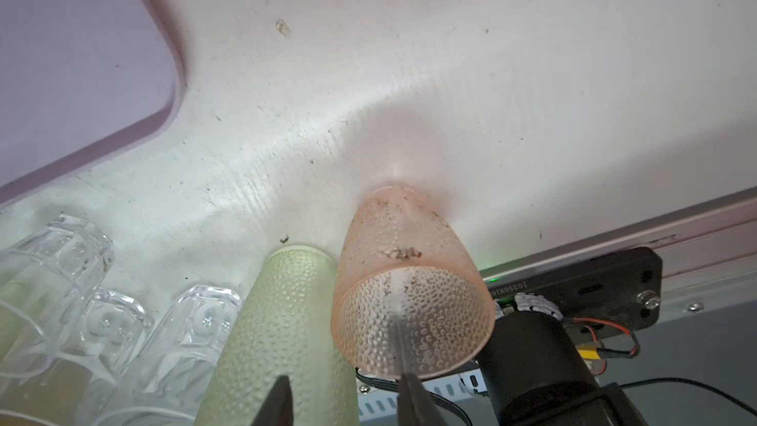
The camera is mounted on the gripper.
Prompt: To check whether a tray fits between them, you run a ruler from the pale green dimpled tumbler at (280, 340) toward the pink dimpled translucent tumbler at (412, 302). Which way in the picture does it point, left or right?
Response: right

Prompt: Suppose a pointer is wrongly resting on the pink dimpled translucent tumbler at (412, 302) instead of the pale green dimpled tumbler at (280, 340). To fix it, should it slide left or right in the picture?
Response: left

